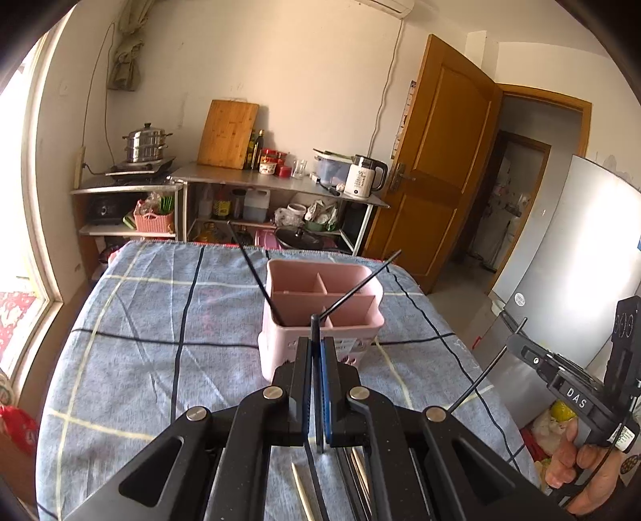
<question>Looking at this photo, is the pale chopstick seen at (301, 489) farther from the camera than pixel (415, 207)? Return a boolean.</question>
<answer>false</answer>
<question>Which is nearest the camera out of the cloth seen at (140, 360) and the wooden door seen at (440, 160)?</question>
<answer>cloth</answer>
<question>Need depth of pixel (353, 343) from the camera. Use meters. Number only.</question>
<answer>0.314</answer>
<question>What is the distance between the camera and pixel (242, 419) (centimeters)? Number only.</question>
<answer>6.5</answer>
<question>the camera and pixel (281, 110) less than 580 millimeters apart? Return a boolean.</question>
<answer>false</answer>
